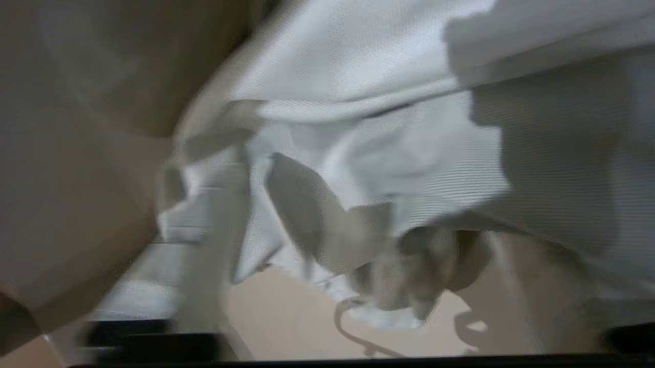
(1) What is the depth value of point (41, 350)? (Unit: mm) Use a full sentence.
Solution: The z-distance from the camera to point (41, 350) is 378 mm.
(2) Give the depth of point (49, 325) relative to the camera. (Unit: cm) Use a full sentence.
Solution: In this image, the depth of point (49, 325) is roughly 37.9 cm.
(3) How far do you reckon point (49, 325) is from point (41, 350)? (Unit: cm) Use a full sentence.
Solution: Point (49, 325) and point (41, 350) are 2.9 cm apart.
